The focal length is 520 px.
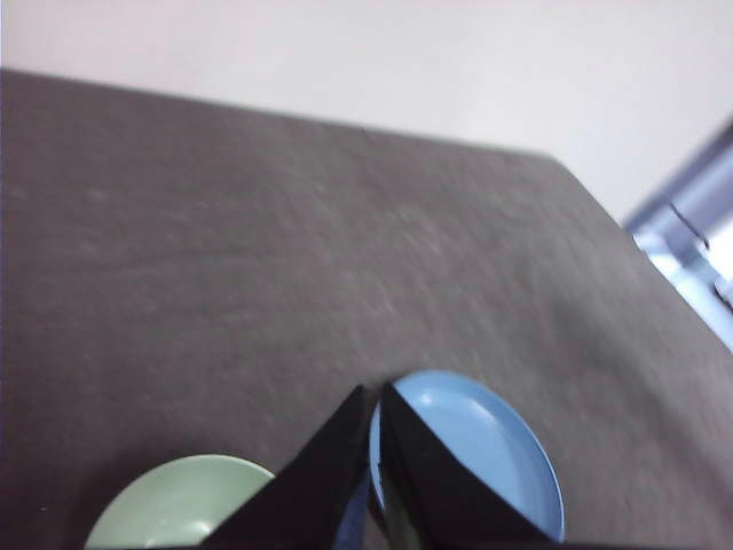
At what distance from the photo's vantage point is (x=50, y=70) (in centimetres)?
59.7

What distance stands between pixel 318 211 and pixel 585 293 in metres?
0.45

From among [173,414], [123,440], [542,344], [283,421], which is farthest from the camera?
[542,344]

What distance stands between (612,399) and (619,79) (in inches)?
28.32

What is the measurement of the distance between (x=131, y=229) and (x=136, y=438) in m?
0.21

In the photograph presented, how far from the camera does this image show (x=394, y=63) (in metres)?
0.81

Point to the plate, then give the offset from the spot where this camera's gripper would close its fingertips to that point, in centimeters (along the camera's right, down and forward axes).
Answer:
(481,452), offset (10.3, 14.4, 38.9)

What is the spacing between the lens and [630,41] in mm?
997

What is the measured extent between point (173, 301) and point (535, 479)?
38.2 cm

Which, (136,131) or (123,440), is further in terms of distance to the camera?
(136,131)

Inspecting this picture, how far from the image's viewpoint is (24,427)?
35.5cm

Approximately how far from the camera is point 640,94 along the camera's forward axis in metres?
1.15

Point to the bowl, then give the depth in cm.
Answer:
(178,503), 34.9 cm

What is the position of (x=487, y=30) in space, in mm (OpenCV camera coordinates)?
(178, -391, 832)

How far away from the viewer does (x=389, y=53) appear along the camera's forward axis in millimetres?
788

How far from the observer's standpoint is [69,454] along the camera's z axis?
35.8 cm

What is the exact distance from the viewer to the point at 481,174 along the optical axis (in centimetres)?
95.8

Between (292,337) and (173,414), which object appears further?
(292,337)

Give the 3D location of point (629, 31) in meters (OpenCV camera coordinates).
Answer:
(0.472, -0.454, 0.971)
